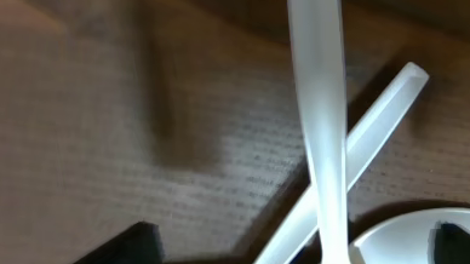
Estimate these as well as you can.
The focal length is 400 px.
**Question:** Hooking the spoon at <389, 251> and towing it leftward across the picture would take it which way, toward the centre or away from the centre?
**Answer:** Toward the centre

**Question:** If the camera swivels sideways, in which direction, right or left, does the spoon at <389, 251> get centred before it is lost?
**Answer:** Right

